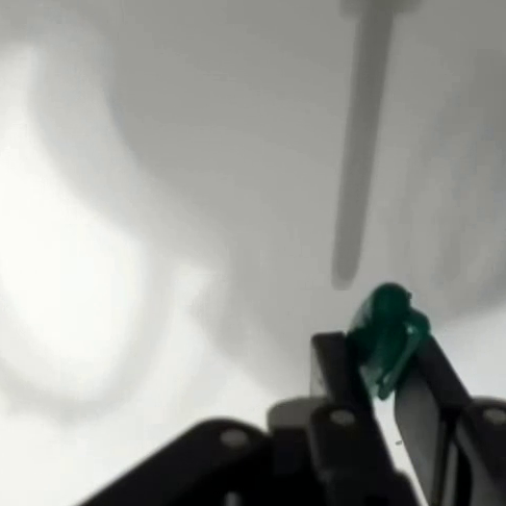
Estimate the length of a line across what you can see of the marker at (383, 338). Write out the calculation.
Real size ≈ 1.5 cm
Opposite edges: (353, 319), (414, 358)
Size in pixels = √((414 - 353)² + (358 - 319)²) = 72 px
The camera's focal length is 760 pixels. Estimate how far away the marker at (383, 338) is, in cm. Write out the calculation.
Distance = focal length × real size / size in pixels = 760 × 1.5 / 72 = 15.8 cm
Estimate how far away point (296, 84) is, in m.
0.288
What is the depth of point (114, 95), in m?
0.282
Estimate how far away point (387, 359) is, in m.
0.158
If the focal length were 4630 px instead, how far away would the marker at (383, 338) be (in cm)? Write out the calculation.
Distance = focal length × real size / size in pixels = 4630 × 1.5 / 72 = 96.5 cm
